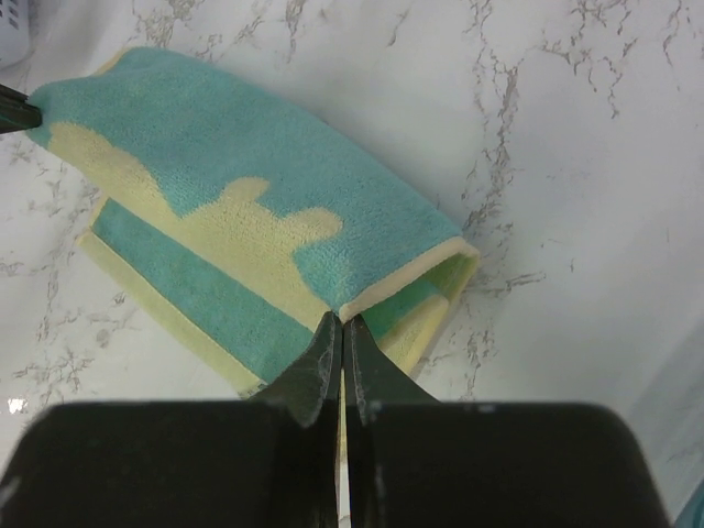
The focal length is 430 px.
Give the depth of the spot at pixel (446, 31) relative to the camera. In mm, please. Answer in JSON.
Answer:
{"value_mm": 241}
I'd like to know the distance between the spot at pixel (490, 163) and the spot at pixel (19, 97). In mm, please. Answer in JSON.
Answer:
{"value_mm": 254}
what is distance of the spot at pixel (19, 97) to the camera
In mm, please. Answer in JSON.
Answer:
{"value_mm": 228}
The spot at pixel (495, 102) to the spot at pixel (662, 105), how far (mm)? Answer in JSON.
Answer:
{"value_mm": 76}
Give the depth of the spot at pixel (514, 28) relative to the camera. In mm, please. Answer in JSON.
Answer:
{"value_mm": 228}
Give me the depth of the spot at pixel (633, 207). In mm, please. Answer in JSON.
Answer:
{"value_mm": 201}
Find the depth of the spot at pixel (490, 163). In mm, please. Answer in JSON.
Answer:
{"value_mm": 225}
